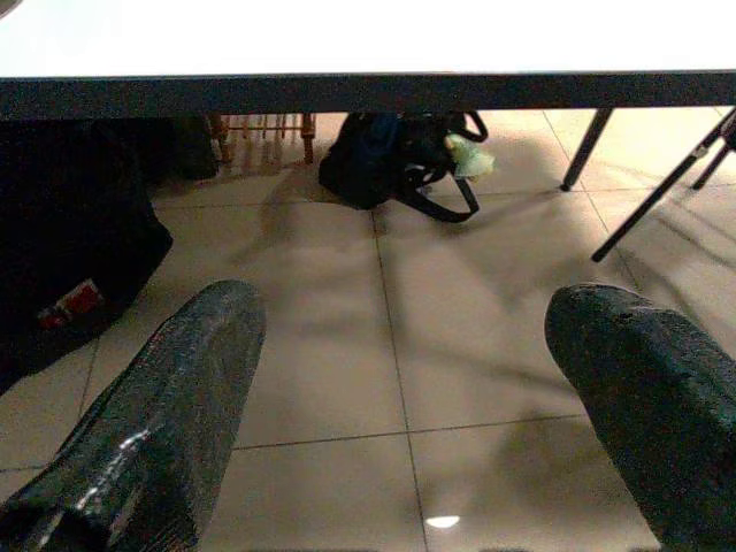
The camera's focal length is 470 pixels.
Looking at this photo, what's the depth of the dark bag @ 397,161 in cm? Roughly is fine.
It's about 103 cm away.
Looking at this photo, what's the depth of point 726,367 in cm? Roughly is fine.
It's about 6 cm away.
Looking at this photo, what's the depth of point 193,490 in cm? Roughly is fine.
It's about 7 cm away.
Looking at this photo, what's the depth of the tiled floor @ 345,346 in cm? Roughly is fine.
It's about 88 cm away.
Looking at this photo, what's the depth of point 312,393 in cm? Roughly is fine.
It's about 83 cm away.
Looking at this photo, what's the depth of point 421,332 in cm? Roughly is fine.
It's about 90 cm away.
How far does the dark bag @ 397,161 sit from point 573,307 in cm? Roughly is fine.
~97 cm
